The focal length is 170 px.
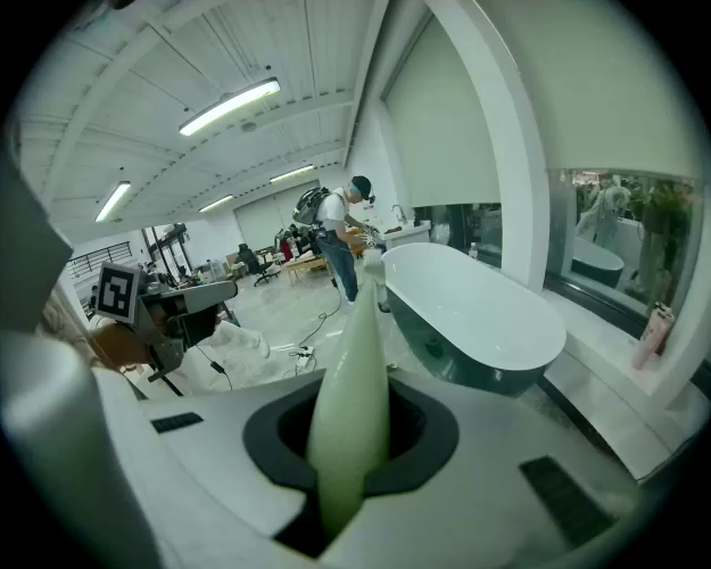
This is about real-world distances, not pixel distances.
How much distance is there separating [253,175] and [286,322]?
3.905 meters

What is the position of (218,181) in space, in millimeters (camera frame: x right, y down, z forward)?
(-3419, -2554, 3225)

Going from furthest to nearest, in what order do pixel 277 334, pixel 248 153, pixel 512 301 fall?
pixel 248 153 → pixel 277 334 → pixel 512 301

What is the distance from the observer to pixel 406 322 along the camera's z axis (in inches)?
38.30

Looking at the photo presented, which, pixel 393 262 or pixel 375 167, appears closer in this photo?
pixel 393 262

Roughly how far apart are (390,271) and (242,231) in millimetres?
5178

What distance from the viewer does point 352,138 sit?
122.30 inches

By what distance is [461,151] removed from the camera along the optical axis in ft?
3.146

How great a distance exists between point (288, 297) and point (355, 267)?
1.377 metres

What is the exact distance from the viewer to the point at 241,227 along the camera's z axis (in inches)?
178.90

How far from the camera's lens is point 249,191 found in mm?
4206

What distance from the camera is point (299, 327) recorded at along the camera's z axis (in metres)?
1.969

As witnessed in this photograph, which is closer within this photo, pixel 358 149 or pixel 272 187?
pixel 358 149

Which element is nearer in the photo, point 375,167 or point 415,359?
point 415,359

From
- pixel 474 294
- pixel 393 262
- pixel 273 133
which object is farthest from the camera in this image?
pixel 273 133

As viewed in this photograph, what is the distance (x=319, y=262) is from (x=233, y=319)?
174.3cm

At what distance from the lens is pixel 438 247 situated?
1.346 m

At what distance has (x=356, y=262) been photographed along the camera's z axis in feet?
12.076

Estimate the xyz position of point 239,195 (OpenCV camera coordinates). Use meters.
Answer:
(-3.408, -2.603, 4.133)

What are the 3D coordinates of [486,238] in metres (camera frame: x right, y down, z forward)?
(1.394, -0.483, 1.541)

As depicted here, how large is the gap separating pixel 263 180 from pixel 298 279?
3084 mm

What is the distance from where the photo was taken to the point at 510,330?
76.3 cm

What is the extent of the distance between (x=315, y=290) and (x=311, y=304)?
17.78 inches
